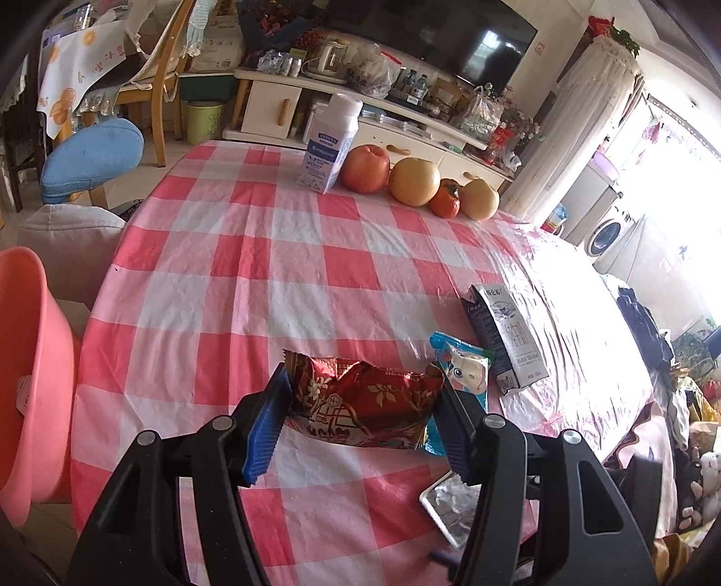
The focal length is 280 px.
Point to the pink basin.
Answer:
(32, 374)

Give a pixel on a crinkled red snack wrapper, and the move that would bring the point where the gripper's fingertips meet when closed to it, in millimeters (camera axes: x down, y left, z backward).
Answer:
[365,405], offset (4, -1, 36)

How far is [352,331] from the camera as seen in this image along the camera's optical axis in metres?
0.234

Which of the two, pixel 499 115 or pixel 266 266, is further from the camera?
pixel 499 115

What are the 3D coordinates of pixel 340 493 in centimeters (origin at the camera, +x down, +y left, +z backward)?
(12.8, 1.4, -14.8)

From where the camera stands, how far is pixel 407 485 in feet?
0.538

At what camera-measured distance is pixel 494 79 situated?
1206 mm

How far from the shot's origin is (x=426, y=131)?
4.351ft

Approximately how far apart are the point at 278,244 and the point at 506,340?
25.1 centimetres

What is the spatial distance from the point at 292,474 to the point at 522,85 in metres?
2.240

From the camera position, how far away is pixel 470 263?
0.378m

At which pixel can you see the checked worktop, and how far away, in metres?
(253,280), 0.228 metres

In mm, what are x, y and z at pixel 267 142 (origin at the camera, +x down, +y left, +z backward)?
(-778, 474, -1177)

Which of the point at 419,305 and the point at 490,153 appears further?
the point at 490,153

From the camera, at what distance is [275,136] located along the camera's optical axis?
45.76 inches

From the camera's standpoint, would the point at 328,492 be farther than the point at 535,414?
No

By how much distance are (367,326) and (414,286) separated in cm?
8.5

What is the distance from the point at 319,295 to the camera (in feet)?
0.804

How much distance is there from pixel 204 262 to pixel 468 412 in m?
0.234

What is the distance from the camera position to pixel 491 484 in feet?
0.161
